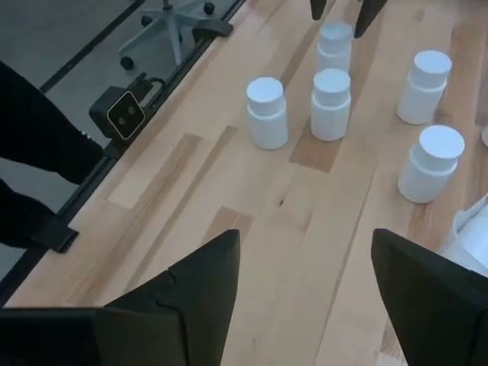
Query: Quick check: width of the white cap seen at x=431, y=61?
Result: To grasp the white cap seen at x=431, y=61, the gripper must open about 3 cm.
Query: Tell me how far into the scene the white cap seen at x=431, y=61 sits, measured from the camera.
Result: Seen from the camera, the white cap seen at x=431, y=61 lies at a depth of 32 cm.
